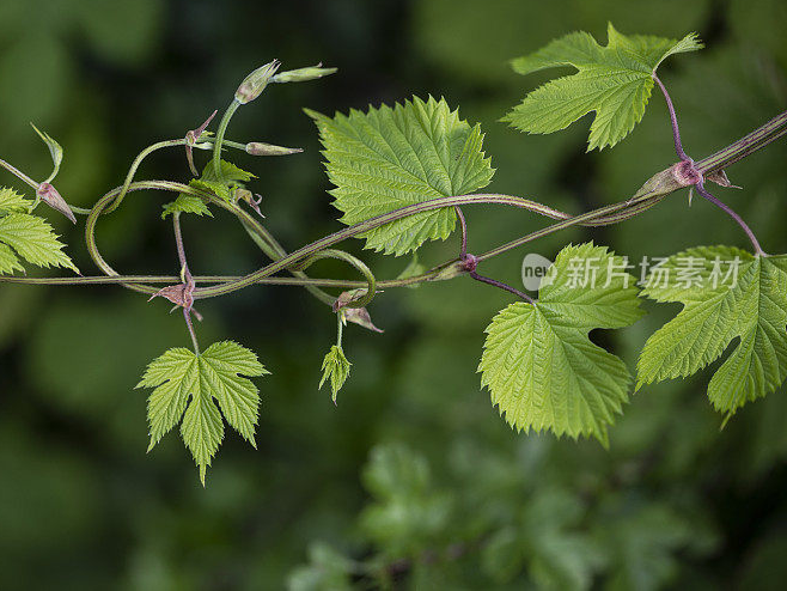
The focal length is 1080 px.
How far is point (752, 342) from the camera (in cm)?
26.8
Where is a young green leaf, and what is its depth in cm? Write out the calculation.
Location: (562, 348)
Endpoints: (534, 430), (603, 248)
Span in pixels = sqrt((603 - 534)^2 + (430 - 248)^2) = 195 px
Real span ≈ 4.9 cm
Depth = focal length * real span / span in pixels = 1080 * 4.9 / 195 = 27.1 cm
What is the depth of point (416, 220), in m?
0.271
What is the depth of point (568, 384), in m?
0.273
